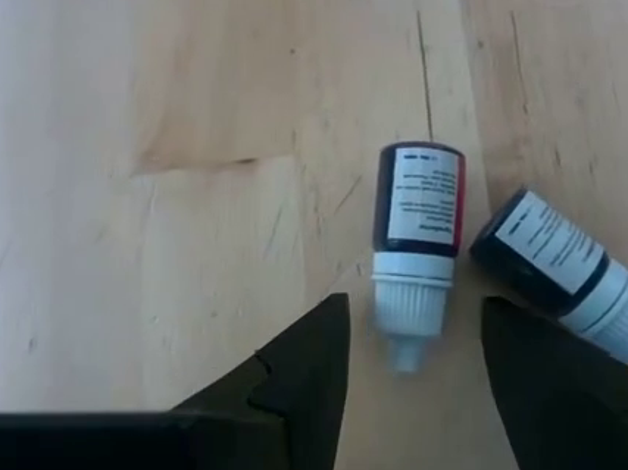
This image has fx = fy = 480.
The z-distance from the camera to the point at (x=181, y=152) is 5.0 in.
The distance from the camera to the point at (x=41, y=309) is 5.1 in.
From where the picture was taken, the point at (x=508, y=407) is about 3.4 in away.
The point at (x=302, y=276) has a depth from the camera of 4.6 in.
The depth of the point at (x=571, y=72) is 4.2 in.
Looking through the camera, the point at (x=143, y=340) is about 4.9 in away.
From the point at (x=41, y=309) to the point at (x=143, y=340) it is 1.1 in.
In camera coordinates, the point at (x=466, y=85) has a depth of 4.4 in.
